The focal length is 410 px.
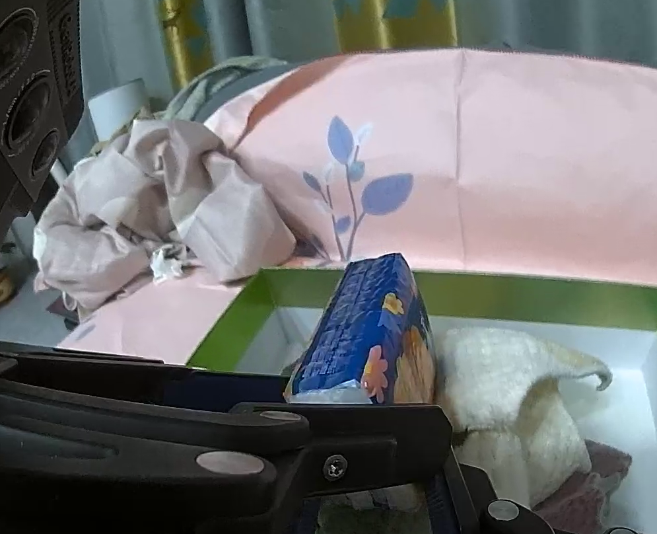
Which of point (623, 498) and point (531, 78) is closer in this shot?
point (623, 498)

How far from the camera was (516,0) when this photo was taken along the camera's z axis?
22.80 inches

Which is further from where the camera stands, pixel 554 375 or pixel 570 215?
pixel 570 215

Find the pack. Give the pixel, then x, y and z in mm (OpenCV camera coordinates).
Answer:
[369, 346], at (10, 19, 96)

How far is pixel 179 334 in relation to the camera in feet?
1.14

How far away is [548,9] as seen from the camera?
22.22 inches

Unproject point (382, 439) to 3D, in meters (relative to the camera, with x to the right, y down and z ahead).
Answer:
(0.010, 0.032, 0.071)

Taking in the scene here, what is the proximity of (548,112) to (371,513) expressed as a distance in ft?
1.12

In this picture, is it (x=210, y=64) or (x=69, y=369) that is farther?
(x=210, y=64)

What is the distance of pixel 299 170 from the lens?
0.42 metres

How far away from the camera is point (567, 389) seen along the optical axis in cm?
21.7

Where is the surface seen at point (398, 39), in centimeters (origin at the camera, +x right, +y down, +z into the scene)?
(12.1, -44.6, 69.7)

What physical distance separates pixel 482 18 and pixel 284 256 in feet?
2.04

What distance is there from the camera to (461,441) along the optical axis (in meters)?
0.12

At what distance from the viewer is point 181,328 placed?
0.35 meters

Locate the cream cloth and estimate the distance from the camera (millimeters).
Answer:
(514, 386), 126 millimeters

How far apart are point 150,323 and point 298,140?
237 millimetres

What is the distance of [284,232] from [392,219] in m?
0.11

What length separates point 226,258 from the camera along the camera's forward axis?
0.39 meters
